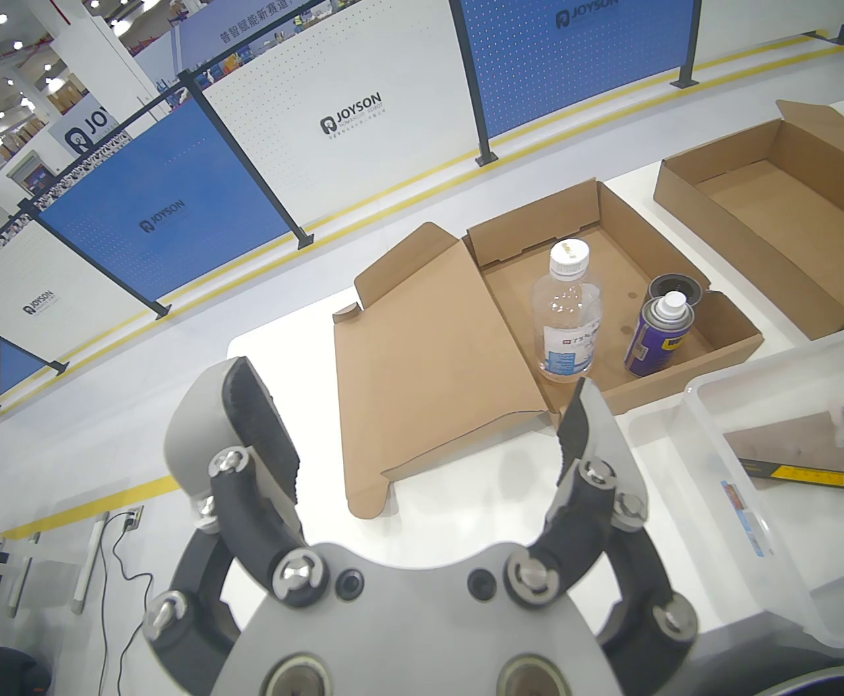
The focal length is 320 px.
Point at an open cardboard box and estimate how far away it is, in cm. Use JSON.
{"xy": [422, 343], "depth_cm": 44.4}
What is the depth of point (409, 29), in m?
1.615
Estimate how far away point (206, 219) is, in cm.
220.6
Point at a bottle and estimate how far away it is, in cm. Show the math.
Position in the image: (567, 317)
Edge pixels: (533, 310), (602, 310)
Size in the image = 602 − 533 = 69 px
Actual size ≈ 6.2 cm
Depth = focal length × actual size / size in the image = 320 × 6.2 / 69 = 28.8 cm
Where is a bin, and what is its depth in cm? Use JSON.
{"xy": [719, 461], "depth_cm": 22.6}
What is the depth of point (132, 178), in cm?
189.5
